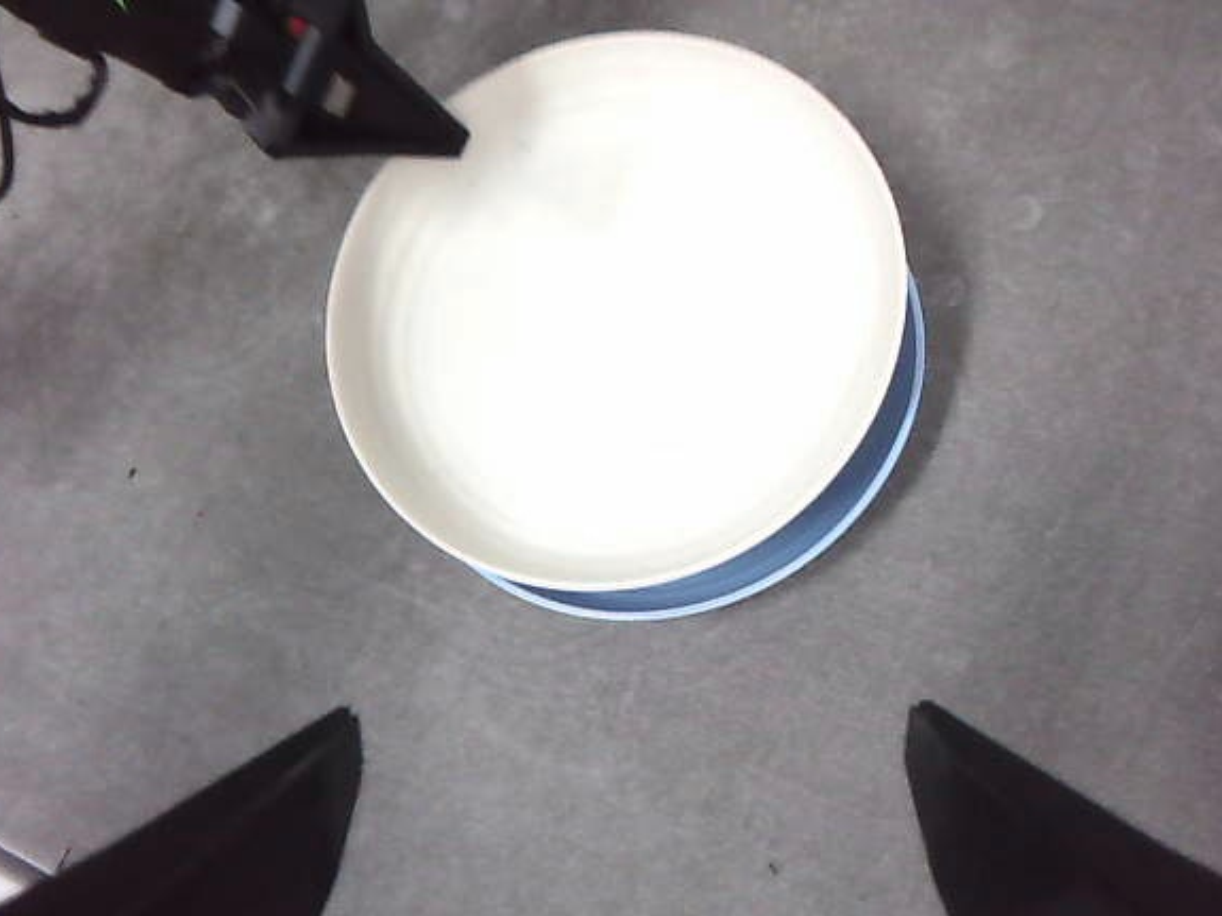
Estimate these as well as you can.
Taking depth into account, what's the distance between the desk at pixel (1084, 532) and the blue plate at pixel (872, 458)? Roughly is fine.
Approx. 0.08 m.
Not the length, the width: how wide is the white plate at pixel (619, 298)? Roughly is fine.
Approx. 0.20 m.
How far is the blue plate at pixel (872, 458) from me, looking through this camera? Roughly is fine.
Approx. 0.33 m.
